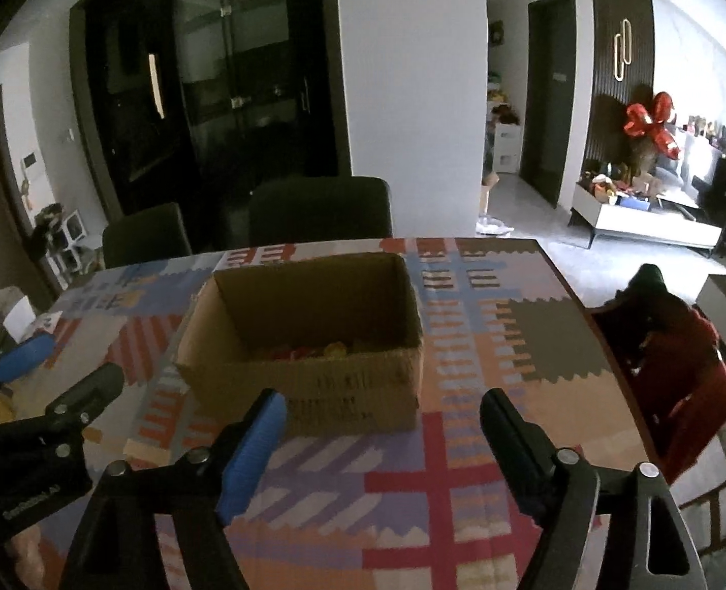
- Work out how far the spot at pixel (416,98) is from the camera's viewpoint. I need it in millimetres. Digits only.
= 1112
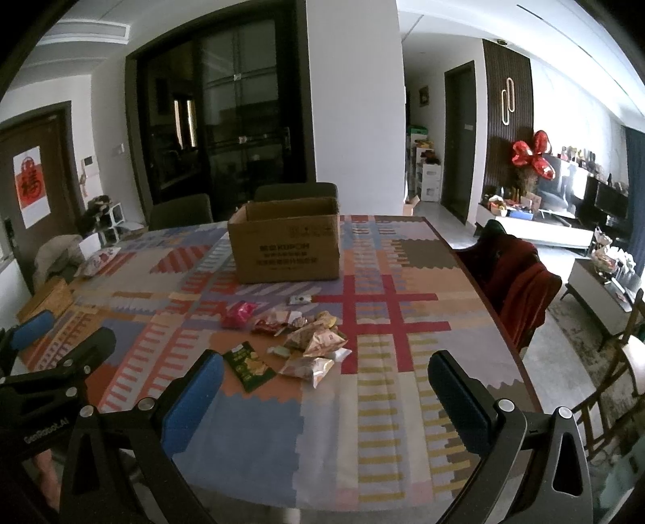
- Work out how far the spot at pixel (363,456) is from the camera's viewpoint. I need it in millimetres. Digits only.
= 241
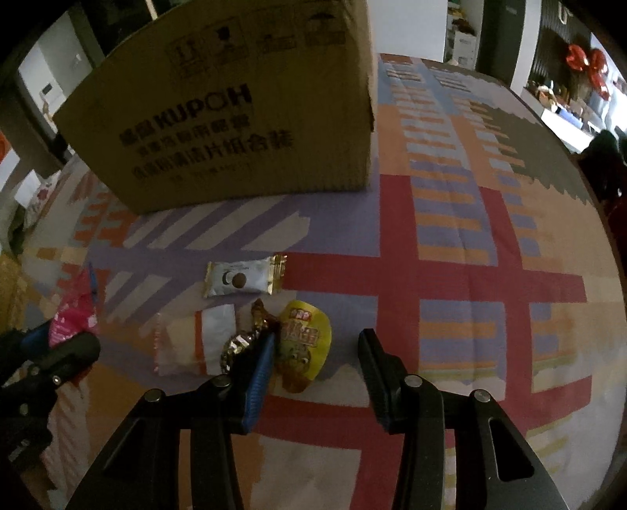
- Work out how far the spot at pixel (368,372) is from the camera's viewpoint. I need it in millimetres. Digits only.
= 91
